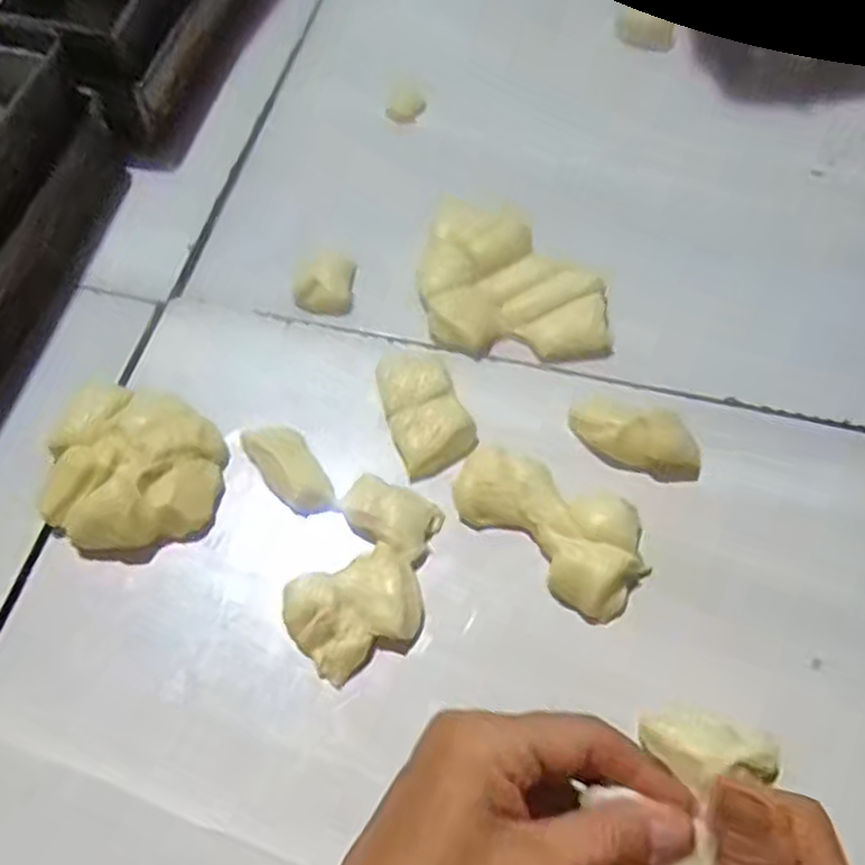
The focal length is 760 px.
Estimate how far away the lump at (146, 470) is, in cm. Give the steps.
Edge pixels: (43, 485), (223, 484)
Real span ≈ 10.6 cm
Span in the image = √((223 − 43)² + (485 − 484)²) = 180 px
Distance = focal length × real span ÷ span in the image = 760 × 10.6 ÷ 180 = 44.8 cm
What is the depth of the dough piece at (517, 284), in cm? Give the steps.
Edge pixels: (416, 283), (604, 283)
Real span ≈ 12.6 cm
Span in the image = 604 − 416 = 188 px
Distance = focal length × real span ÷ span in the image = 760 × 12.6 ÷ 188 = 50.9 cm
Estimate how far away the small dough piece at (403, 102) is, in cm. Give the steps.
Edge pixels: (415, 87), (397, 123)
Real span ≈ 3.2 cm
Span in the image = √((415 − 397)² + (123 − 87)²) = 40 px
Distance = focal length × real span ÷ span in the image = 760 × 3.2 ÷ 40 = 60.8 cm
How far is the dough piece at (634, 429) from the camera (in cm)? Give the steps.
Edge pixels: (568, 425), (699, 448)
Real span ≈ 8.1 cm
Span in the image = √((699 − 568)² + (448 − 425)²) = 133 px
Distance = focal length × real span ÷ span in the image = 760 × 8.1 ÷ 133 = 46.3 cm
